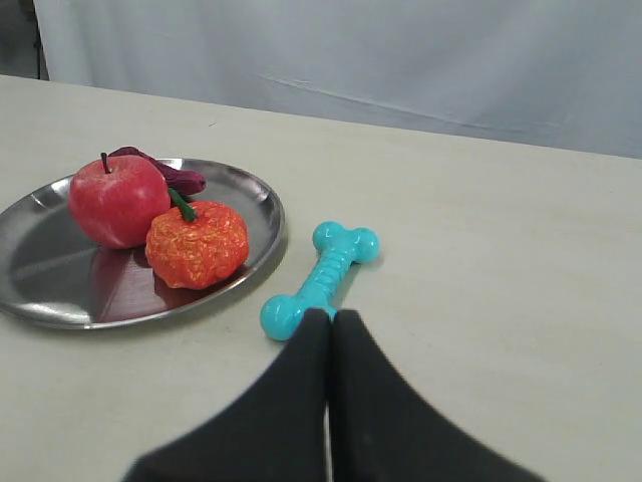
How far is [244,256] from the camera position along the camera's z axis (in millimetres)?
389

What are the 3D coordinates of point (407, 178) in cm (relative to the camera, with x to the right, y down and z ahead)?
(9.8, -4.7, 55.2)

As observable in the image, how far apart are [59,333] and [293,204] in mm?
238

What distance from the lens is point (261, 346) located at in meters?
0.340

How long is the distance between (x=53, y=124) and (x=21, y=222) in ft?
0.964

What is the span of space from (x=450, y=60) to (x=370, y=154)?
30.5cm

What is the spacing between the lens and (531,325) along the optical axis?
359 millimetres

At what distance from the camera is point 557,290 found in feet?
1.286

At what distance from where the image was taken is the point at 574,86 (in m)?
0.759

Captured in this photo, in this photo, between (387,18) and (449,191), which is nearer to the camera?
(449,191)

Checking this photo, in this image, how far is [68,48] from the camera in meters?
0.924

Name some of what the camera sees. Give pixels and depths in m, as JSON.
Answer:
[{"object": "plate", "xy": [262, 207], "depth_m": 0.474}, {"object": "bone", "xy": [325, 272], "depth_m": 0.371}]

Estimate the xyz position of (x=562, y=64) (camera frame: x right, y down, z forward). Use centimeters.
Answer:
(36.4, -23.3, 74.9)

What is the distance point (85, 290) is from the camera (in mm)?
378

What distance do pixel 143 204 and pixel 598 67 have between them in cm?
67.7

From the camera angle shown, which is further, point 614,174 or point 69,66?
point 69,66

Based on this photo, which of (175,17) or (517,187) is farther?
(175,17)

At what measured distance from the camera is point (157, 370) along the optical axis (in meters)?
0.325
